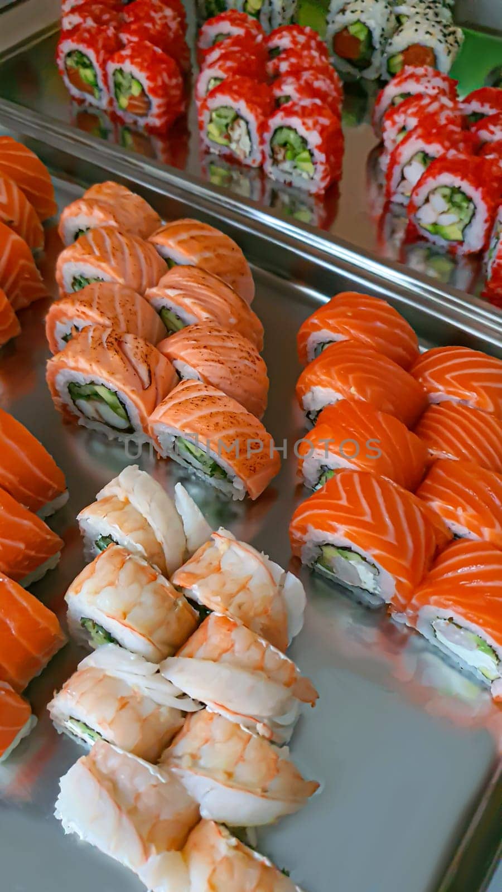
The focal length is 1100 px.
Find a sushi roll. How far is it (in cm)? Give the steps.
Pixel: (235, 771)
Edge pixels: (174, 740), (301, 807)
Apparent size = √((301 − 174)² + (807 − 740)²) = 144 px
True size ≈ 4.6 cm
Depth = focal length × true size ÷ apparent size = 1100 × 4.6 ÷ 144 = 35.1 cm
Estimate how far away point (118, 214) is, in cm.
48.3
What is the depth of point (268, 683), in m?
0.358
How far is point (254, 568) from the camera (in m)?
0.379
